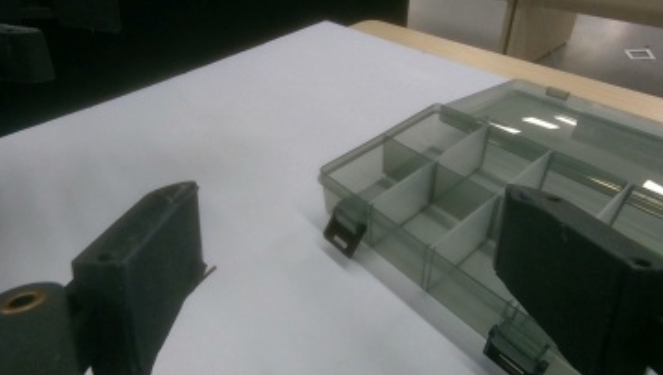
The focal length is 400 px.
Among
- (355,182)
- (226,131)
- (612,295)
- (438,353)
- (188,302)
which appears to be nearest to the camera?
(612,295)

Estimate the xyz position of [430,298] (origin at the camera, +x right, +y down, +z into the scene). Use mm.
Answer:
(59, 66, 243)

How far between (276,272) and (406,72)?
0.307 meters

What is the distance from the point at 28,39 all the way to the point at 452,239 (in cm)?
23.2

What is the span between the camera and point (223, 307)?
0.246 meters

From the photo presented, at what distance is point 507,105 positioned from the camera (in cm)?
38.3

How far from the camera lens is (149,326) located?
2.60 inches

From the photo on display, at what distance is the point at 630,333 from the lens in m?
0.067

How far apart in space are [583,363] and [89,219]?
1.111ft

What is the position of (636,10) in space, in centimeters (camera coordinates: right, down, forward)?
(76.1, -44.4, 101.8)

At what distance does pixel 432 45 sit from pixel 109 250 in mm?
594

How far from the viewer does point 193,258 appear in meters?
0.083

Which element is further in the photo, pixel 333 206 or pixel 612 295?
pixel 333 206

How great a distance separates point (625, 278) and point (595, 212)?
251mm

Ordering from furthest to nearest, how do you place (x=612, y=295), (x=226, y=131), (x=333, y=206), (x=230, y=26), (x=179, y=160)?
(x=230, y=26)
(x=226, y=131)
(x=179, y=160)
(x=333, y=206)
(x=612, y=295)

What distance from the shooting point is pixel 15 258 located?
28.5 cm

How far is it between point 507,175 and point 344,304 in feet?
0.555

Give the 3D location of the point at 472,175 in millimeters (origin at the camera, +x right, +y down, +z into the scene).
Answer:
(112, -10, 322)

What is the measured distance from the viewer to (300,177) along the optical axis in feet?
1.108

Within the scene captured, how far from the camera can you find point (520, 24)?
161.9 centimetres

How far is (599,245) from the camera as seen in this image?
0.069 metres

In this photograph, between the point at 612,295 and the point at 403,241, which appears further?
the point at 403,241
